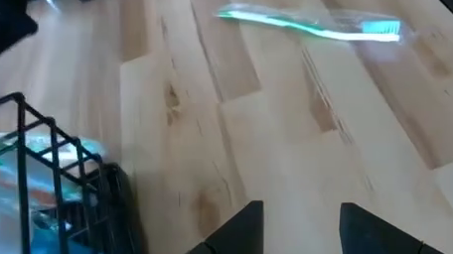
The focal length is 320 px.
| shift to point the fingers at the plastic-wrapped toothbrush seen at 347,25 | 5.9 cm right, 7.6 cm up. |
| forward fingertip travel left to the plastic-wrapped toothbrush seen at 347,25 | 22.6 cm. |
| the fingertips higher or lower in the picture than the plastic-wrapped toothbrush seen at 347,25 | Lower. |
